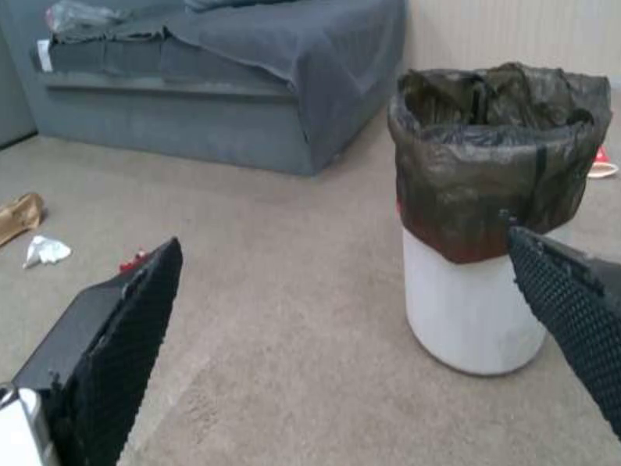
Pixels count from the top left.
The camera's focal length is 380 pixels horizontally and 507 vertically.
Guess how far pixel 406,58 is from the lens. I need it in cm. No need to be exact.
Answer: 162 cm
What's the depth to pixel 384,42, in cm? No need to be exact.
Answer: 129 cm
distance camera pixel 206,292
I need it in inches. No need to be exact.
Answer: 28 in
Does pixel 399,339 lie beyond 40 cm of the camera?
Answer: Yes
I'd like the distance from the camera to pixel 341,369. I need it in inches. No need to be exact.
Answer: 21 in
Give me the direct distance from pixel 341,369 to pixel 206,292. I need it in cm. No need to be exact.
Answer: 30 cm
